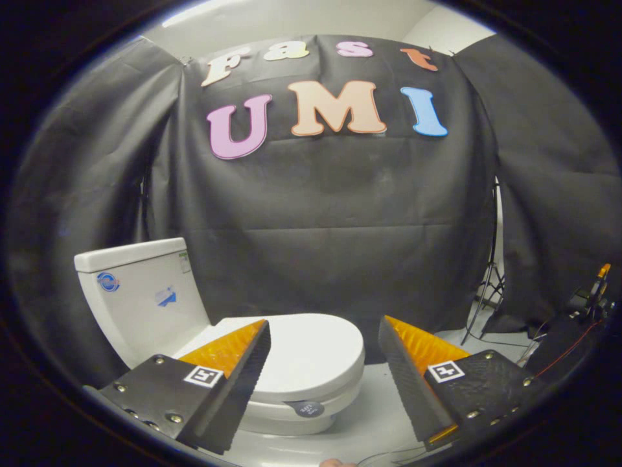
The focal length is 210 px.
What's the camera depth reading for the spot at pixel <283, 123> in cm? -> 73.5
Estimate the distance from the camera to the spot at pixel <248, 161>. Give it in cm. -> 78.7
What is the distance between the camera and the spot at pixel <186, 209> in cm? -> 81.3
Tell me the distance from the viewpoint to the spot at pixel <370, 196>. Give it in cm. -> 72.3
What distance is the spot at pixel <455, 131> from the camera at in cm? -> 67.6
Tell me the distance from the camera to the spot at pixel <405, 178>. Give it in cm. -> 71.2
